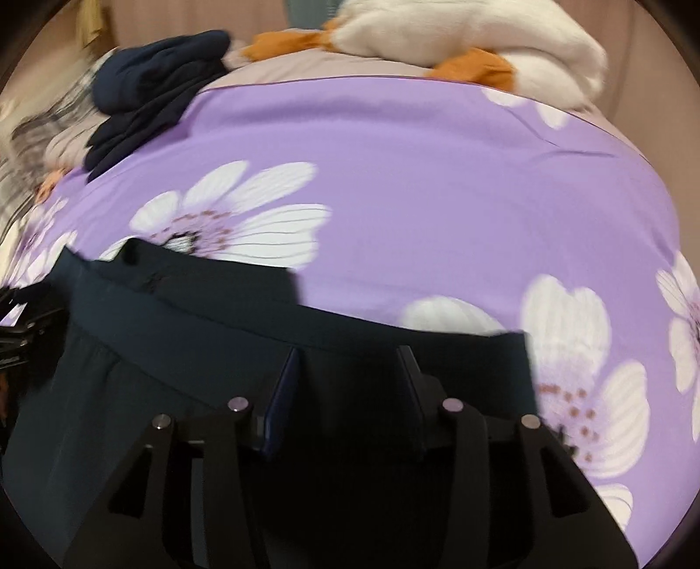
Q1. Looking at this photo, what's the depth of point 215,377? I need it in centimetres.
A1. Roughly 12.5cm.

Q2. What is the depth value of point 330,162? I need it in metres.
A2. Close to 0.226m.

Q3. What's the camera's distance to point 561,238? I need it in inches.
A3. 6.6in or so.

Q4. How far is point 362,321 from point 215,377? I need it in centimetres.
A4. Best guess: 8.5cm.

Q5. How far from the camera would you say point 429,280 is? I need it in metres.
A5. Approximately 0.156m.

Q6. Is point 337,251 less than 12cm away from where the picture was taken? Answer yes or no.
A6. no

